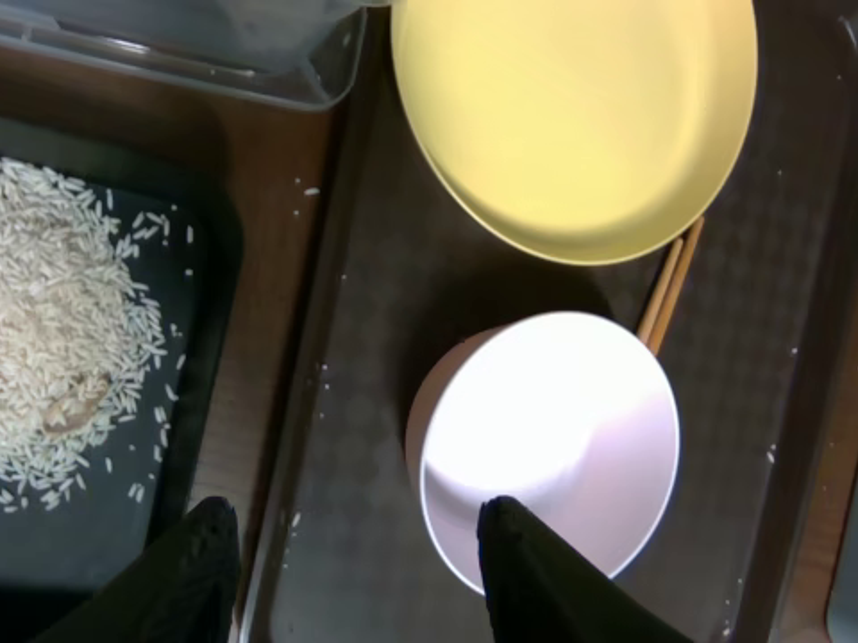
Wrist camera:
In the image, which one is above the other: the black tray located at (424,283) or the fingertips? In the image, the black tray located at (424,283) is above the fingertips.
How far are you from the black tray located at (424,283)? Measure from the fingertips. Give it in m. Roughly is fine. The Euclidean distance from the gripper fingertips to the black tray located at (424,283) is 0.17 m.
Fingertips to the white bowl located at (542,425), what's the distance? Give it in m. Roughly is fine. Measured at the fingertips, my distance to the white bowl is 0.20 m.
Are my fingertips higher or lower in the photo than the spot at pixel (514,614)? In the photo, the fingertips appear higher than the spot at pixel (514,614).
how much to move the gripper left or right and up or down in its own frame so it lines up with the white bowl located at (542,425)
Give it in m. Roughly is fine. Aligning the claw with the white bowl located at (542,425) in the end effector's frame takes 0.09 m to the right and 0.09 m down.
